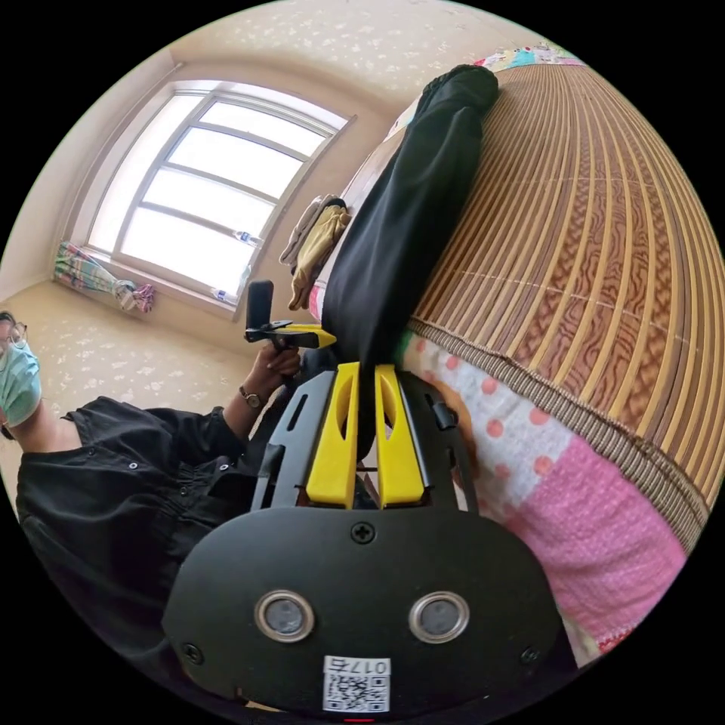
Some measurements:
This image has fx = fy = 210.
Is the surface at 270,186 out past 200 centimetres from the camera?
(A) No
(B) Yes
A

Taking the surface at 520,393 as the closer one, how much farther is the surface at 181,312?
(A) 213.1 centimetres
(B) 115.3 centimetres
B

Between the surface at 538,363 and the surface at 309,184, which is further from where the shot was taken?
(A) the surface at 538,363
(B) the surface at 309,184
B

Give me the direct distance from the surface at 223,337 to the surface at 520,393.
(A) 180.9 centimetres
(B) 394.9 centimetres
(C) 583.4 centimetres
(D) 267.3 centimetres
A

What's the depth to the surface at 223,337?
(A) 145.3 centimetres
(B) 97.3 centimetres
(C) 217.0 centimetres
A

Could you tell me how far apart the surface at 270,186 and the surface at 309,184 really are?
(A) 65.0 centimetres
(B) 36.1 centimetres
B

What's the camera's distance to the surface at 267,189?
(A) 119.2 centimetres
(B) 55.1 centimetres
A

